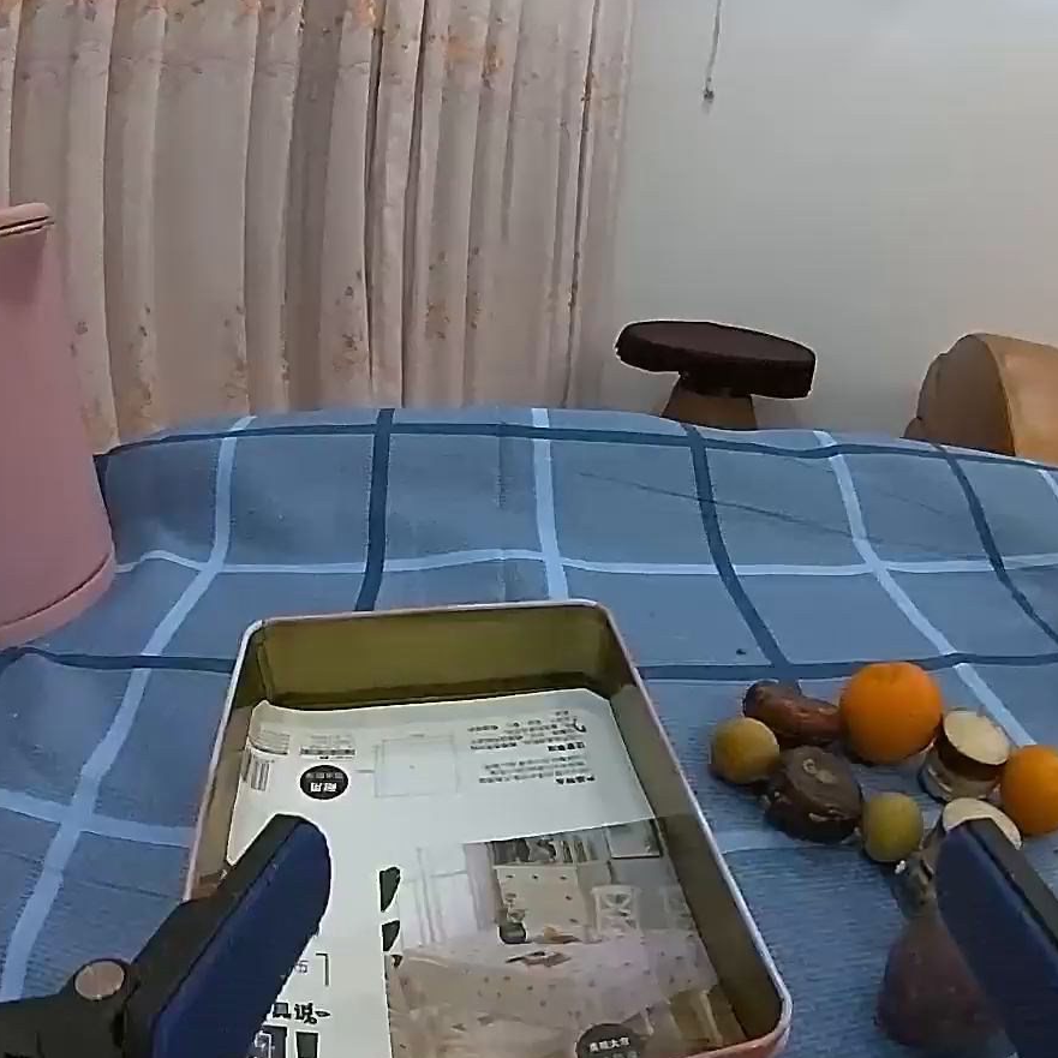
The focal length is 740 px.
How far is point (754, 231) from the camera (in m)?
2.312
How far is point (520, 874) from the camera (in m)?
0.235
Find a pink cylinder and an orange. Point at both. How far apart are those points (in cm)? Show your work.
Pink cylinder: pixel (51, 539), depth: about 30.5 cm
Orange: pixel (891, 703), depth: about 29.0 cm
Gap across the image: about 42.4 cm
Depth gap = 30.5 - 29.0 = 1.5 cm
Distance = sqrt(gap across the image^2 + depth gap^2) = sqrt(42.4^2 + 1.5^2) = 42.4 cm
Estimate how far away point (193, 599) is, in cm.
35.4
